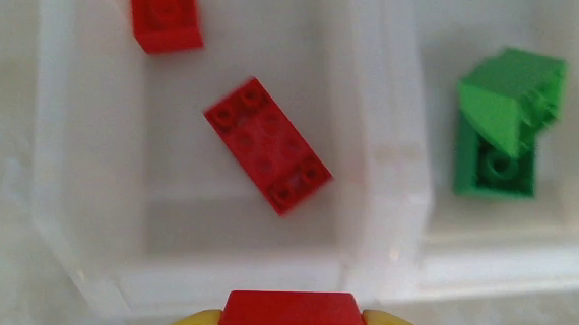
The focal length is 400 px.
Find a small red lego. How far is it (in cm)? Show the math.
Position in the image: (165, 0)
Edge pixels: (132, 17), (197, 9)
Size in pixels = √((197 − 132)² + (17 − 9)²) = 65 px
Physical size ≈ 3.1 cm
Depth = focal length × physical size / size in pixels = 400 × 3.1 / 65 = 19.1 cm
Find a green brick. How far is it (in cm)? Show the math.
Position in the image: (512, 94)
Edge pixels: (482, 62), (550, 123)
Size in pixels = √((550 − 482)² + (123 − 62)²) = 91 px
Physical size ≈ 4.0 cm
Depth = focal length × physical size / size in pixels = 400 × 4.0 / 91 = 17.6 cm
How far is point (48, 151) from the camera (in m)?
0.144
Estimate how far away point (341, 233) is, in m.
0.205
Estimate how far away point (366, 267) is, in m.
0.159
